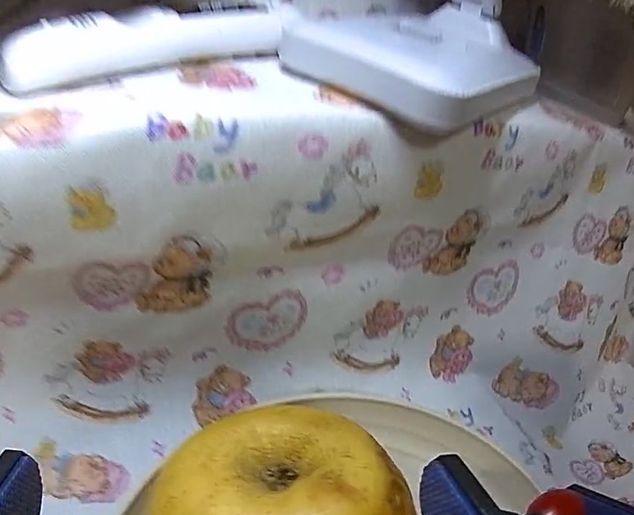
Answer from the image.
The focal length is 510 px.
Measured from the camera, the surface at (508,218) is 24.5cm away.
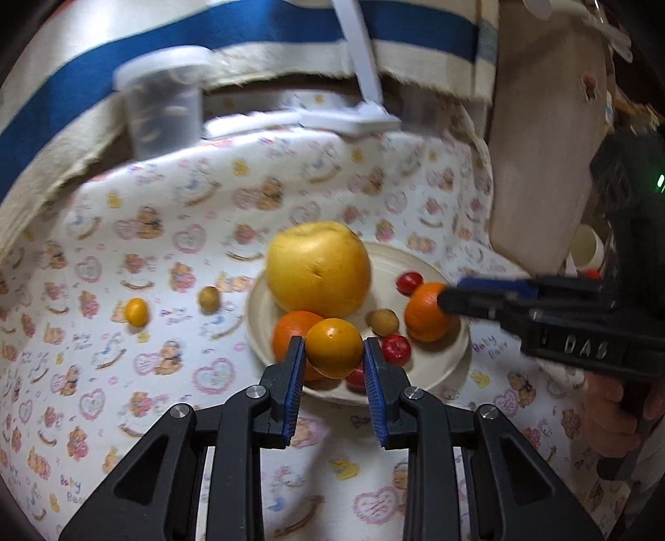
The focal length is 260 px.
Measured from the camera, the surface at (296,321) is 17.1cm away.
